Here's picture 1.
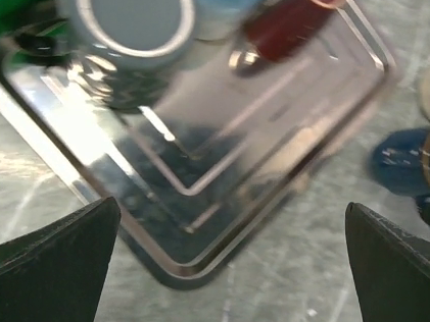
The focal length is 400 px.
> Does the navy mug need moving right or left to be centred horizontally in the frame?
left
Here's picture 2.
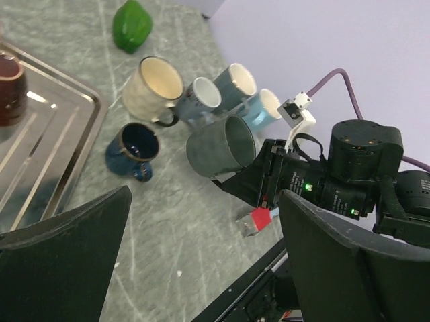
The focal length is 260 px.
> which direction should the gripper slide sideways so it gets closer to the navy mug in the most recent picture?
left
